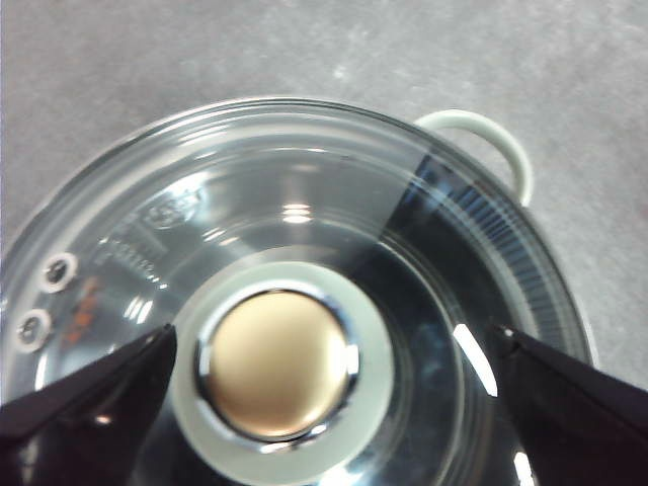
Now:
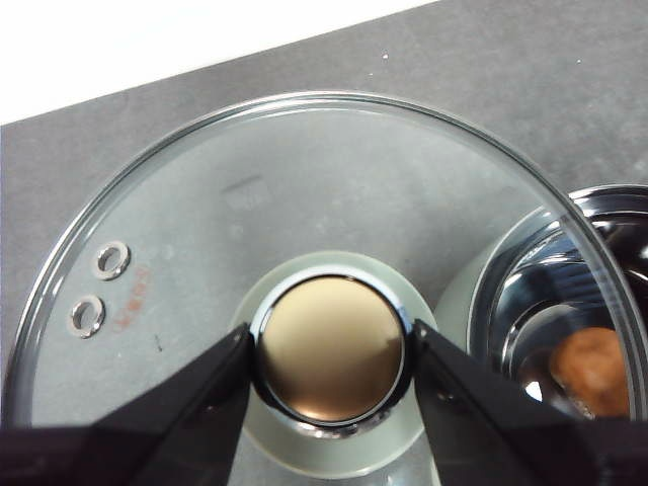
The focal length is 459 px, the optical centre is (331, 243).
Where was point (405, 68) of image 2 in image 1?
[22, 39]
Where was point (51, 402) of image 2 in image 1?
out of view
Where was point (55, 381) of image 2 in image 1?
out of view
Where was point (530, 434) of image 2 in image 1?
on the gripper
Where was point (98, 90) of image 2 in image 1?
out of view
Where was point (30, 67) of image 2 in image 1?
out of view
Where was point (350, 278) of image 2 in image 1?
moved
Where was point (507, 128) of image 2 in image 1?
[169, 77]
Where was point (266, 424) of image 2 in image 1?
moved
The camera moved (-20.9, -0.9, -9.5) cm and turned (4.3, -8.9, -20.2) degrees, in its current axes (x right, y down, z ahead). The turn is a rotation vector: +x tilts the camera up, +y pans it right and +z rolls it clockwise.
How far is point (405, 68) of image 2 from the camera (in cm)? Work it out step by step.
In image 1: (22, 39)
Lens distortion: small
Without the rotation = (22, 39) rotated by (-4.3, 8.9, 20.2) degrees = (195, 20)
Shift in x = 195 - 405 = -210 px
Pixels from centre = 195 - 331 = -136 px
Depth = (focal length * move right - pixels from centre * move ahead) / shift = (459 * (-20.9) - (-136) * (-9.5)) / (-210) = (-9593.1 - 1292) / (-210) = -10885.1 / (-210) = 51.8 cm
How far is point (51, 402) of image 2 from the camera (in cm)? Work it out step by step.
In image 1: out of view, so can't triangulate
Estimated depth: about 40.3 cm
